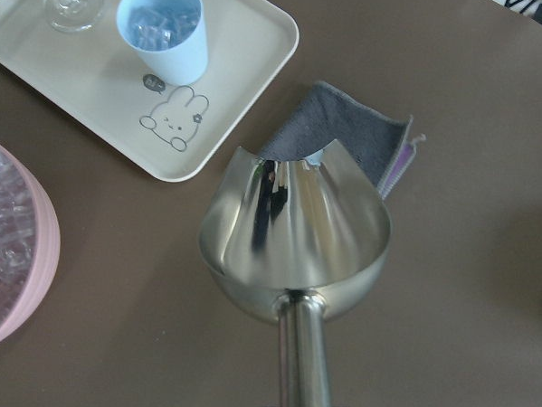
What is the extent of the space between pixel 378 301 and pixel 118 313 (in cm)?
24.6

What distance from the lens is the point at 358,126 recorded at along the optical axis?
1.369 feet

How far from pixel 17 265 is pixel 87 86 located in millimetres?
200

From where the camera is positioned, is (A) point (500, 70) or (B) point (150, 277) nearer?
(B) point (150, 277)

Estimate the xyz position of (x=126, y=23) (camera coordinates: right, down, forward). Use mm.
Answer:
(-134, -167, 388)

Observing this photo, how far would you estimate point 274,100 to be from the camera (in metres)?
0.435

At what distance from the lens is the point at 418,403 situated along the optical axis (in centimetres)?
37.0

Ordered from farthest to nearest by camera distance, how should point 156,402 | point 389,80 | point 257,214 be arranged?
point 389,80 > point 156,402 > point 257,214

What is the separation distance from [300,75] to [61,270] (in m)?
0.311

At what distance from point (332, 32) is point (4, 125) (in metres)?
0.362

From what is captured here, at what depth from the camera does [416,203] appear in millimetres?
406

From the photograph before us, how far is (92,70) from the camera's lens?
451mm

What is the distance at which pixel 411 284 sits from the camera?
1.284ft

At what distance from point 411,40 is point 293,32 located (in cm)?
12.4

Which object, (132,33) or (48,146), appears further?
(48,146)

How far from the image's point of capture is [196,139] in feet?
1.407

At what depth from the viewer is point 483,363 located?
37.5 centimetres

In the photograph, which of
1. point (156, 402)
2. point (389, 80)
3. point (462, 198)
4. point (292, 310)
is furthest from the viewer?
point (389, 80)

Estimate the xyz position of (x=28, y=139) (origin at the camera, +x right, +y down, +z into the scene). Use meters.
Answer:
(-0.254, -0.067, 0.438)

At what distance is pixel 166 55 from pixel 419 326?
0.335 metres

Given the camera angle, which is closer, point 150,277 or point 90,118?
point 150,277

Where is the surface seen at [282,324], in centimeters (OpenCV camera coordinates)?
(0.3, 3.2, 10.9)

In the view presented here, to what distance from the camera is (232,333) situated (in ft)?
1.278
